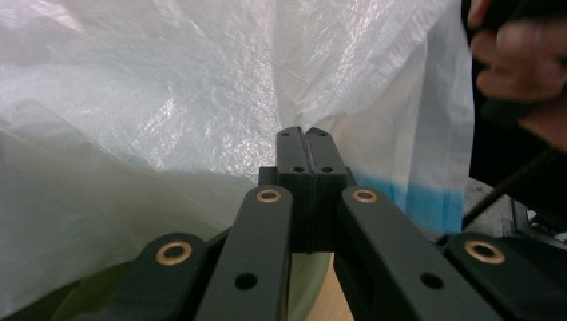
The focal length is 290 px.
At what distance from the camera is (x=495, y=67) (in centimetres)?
17.8

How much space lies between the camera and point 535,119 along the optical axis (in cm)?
18.9

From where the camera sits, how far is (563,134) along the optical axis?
18.1 cm

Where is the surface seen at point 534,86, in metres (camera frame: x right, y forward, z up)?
(0.143, 0.165, 0.042)

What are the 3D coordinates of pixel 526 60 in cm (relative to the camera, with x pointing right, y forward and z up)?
(12.8, 15.2, 5.3)

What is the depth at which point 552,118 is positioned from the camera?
18.1cm

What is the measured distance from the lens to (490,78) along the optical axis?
18.4 centimetres

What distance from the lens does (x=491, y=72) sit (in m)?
0.183

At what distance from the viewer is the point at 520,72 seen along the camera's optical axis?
16.3cm

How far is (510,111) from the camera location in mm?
188

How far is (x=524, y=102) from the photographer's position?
18.0cm

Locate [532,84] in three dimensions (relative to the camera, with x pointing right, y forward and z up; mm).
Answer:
(142, 164, 43)
